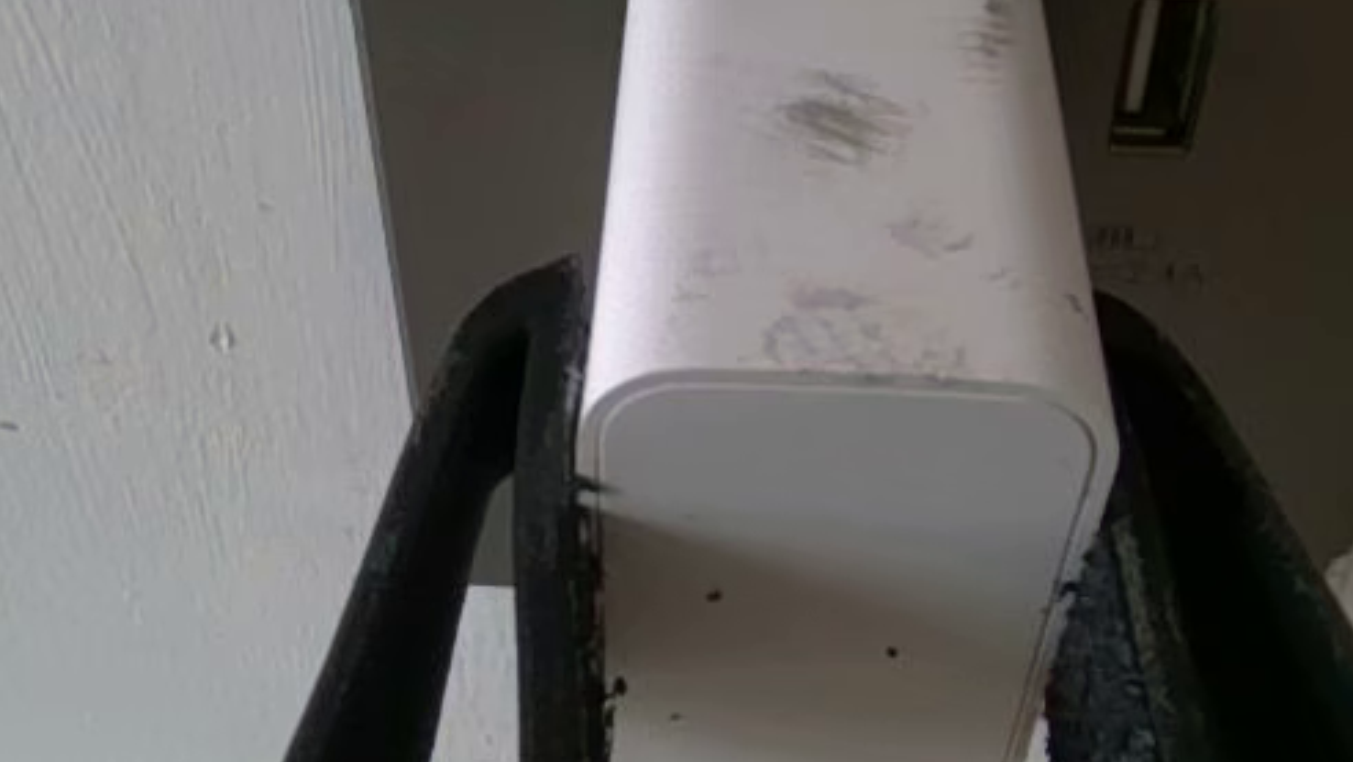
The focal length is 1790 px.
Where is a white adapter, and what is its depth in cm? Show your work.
Pixel: (851, 405)
Opposite edges: (585, 396), (1110, 410)
Size in pixels = √((1110 − 585)² + (410 − 396)²) = 525 px
Actual size ≈ 2.9 cm
Distance = focal length × actual size ÷ size in pixels = 1790 × 2.9 ÷ 525 = 9.9 cm
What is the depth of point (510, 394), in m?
0.12
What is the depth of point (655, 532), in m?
0.11
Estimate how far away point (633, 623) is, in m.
0.11
